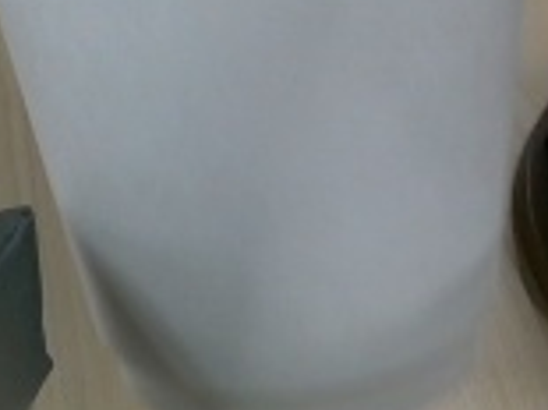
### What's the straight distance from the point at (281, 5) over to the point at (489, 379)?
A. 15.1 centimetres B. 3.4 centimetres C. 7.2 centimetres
A

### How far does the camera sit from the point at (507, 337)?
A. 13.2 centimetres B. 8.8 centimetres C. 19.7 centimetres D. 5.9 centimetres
C

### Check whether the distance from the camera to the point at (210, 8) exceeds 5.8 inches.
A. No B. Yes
A

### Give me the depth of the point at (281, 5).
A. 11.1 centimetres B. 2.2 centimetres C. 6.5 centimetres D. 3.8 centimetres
C

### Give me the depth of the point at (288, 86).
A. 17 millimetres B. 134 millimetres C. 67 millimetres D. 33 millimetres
C

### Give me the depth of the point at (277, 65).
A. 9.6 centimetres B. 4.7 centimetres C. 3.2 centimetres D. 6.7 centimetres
D

